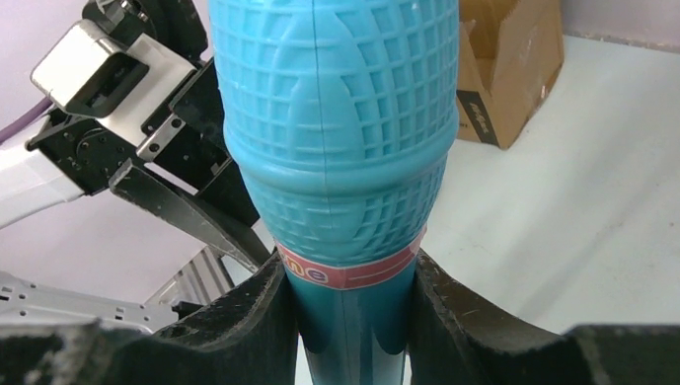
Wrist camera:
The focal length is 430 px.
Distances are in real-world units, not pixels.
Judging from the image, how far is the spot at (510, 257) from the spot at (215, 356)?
52.0 cm

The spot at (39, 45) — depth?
58.9 cm

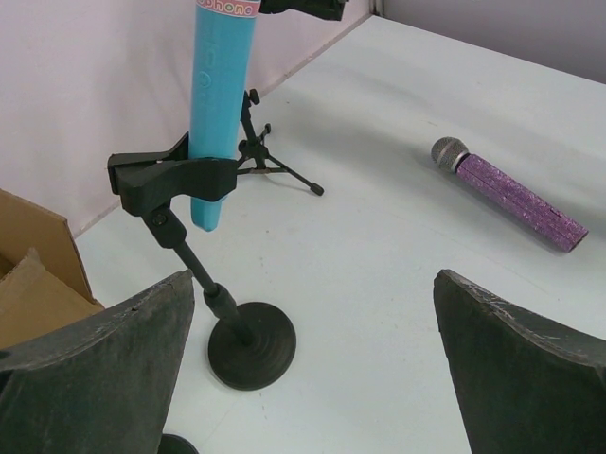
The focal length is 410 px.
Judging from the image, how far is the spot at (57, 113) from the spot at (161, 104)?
16.2 cm

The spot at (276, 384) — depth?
47.6 cm

